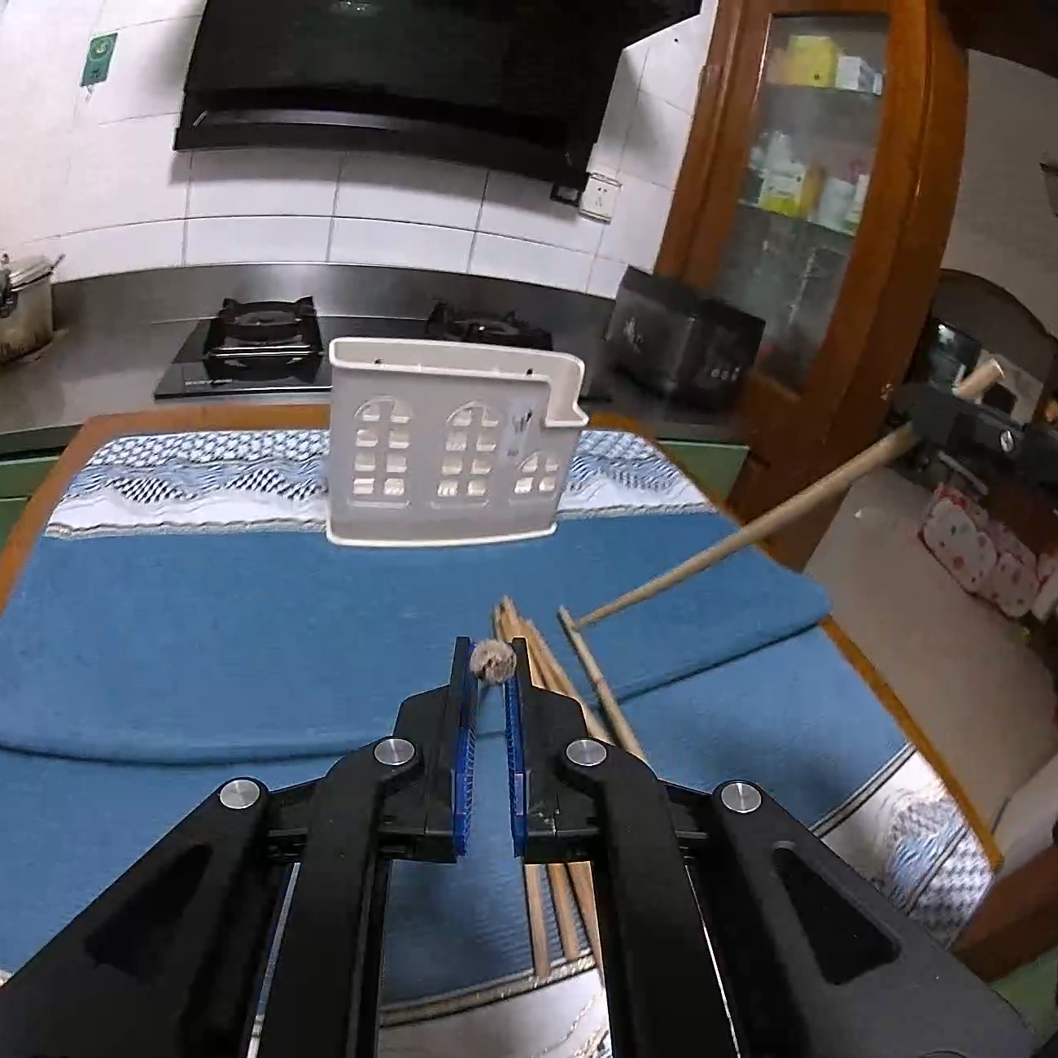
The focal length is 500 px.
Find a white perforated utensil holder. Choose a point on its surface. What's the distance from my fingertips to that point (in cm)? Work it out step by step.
Where the fingertips would meet: pixel (493, 657), depth ≈ 13.1 cm
White perforated utensil holder: pixel (449, 443), depth ≈ 34.4 cm
Forward = object depth - fingertip depth = 34.4 - 13.1 = 21.3 cm
Right of the fingertips ≈ -3.1 cm
Down from the fingertips ≈ -9.2 cm
Straight-line distance = √(forward² + right² + down²) = √(21.3² + (-3.1)² + (-9.2)²) = 23.4 cm
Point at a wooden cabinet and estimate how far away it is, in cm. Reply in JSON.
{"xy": [806, 205], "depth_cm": 80.0}
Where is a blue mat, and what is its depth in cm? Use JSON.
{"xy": [229, 618], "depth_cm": 28.8}
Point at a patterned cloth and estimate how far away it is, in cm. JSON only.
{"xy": [204, 480], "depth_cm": 39.8}
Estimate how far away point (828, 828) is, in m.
0.233
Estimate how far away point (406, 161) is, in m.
0.859
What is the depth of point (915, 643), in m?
1.810
